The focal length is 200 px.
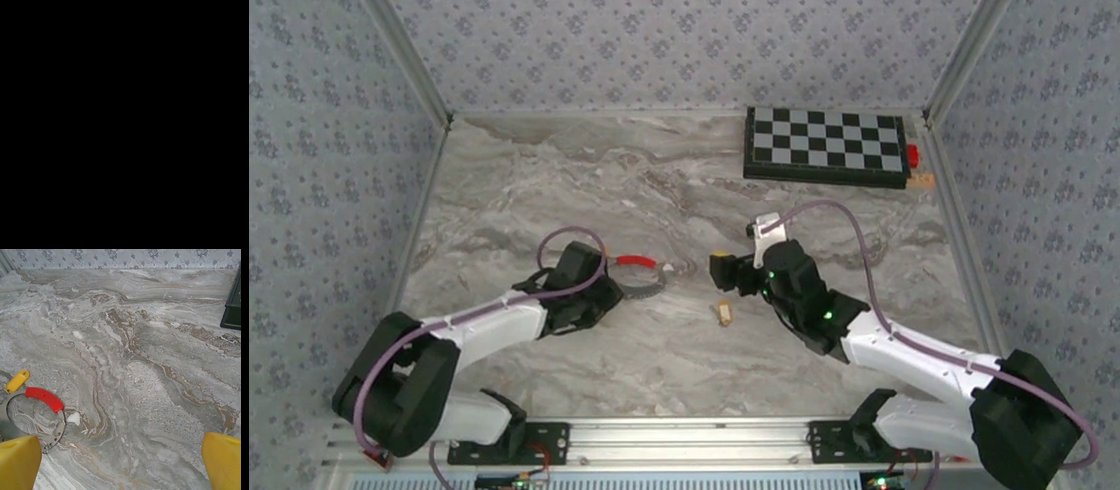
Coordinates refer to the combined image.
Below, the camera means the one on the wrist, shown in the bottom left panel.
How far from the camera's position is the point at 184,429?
238 millimetres

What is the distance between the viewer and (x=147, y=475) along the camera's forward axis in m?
0.216

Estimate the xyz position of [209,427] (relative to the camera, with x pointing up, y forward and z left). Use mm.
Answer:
(-69, 234, -107)

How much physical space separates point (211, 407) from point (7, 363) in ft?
1.199

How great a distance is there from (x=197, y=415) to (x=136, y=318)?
0.221 meters

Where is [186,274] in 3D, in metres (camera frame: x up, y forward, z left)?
(0.217, 0.446, -0.151)

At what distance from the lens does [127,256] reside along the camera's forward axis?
52.8 cm

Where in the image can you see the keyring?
(28,417)

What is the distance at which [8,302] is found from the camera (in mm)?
535

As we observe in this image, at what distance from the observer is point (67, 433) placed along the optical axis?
0.869 feet

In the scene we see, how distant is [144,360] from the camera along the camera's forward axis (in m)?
0.316

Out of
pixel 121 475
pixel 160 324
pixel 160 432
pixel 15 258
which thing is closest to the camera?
pixel 121 475

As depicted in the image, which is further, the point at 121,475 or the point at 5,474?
the point at 121,475

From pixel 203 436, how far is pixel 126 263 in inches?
19.47

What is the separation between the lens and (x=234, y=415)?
237 millimetres

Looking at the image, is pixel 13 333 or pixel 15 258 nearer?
pixel 13 333

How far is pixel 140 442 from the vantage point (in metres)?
0.239

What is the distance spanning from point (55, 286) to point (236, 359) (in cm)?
48.6
